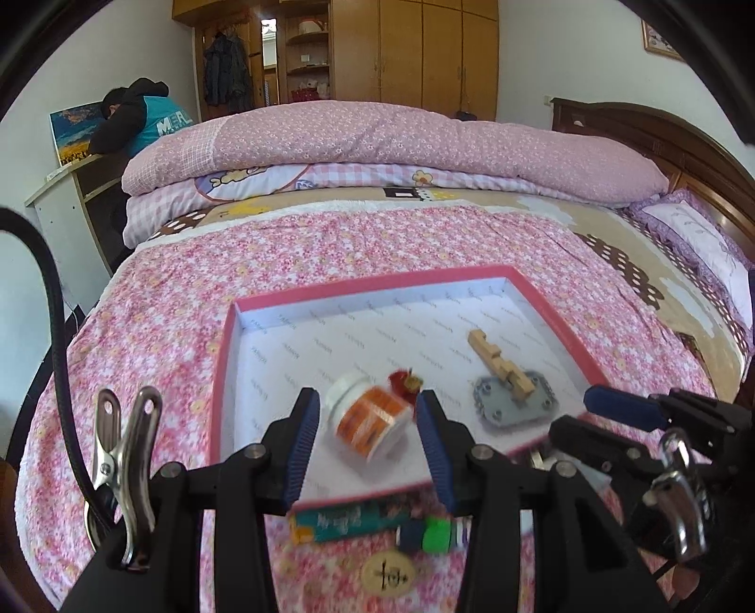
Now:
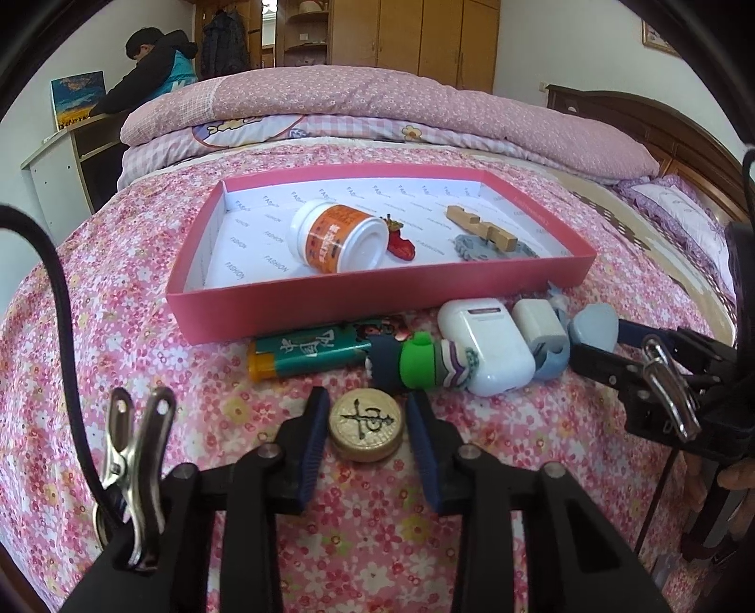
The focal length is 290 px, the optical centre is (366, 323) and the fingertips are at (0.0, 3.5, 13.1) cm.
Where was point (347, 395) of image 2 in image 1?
[374, 557]
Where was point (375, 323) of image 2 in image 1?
[395, 499]
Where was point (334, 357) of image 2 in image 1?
[361, 530]
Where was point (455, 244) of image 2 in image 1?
[474, 389]
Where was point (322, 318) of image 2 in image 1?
[350, 501]
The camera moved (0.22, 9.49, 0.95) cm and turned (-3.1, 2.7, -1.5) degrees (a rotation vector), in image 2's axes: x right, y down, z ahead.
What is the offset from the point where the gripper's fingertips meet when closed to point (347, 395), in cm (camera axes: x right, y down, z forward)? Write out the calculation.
In image 1: (374, 557)
Lens distortion: too large to triangulate
Depth by eye: about 11.5 cm
Right of the camera = (x - centre x) * depth / focal length = (347 - 366) * 11.5 / 290 = -0.8 cm
Down from the camera = (y - centre y) * depth / focal length = (395 - 323) * 11.5 / 290 = 2.9 cm
From the fingertips = (right, down, depth) - fingertips = (-0.8, 2.9, 11.5) - (0.0, 3.5, 13.1) = (-0.8, -0.6, -1.6) cm
Would the fingertips close on that exact spot? yes
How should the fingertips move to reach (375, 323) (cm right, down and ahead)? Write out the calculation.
In image 1: (395, 499)
Lens distortion: too large to triangulate
Depth by eye: about 14.3 cm
Right of the camera = (x - centre x) * depth / focal length = (375 - 366) * 14.3 / 290 = 0.4 cm
Down from the camera = (y - centre y) * depth / focal length = (323 - 323) * 14.3 / 290 = 0.0 cm
From the fingertips = (right, down, depth) - fingertips = (0.4, 0.0, 14.3) - (0.0, 3.5, 13.1) = (0.4, -3.5, 1.2) cm
Would the fingertips close on that exact spot? no
